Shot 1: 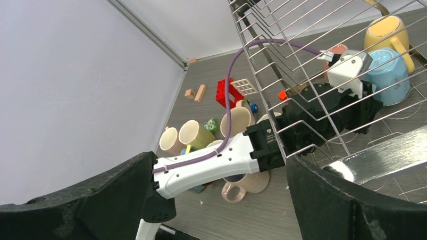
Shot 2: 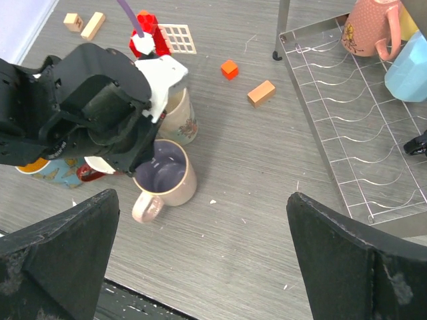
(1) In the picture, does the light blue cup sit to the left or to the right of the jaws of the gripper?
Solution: right
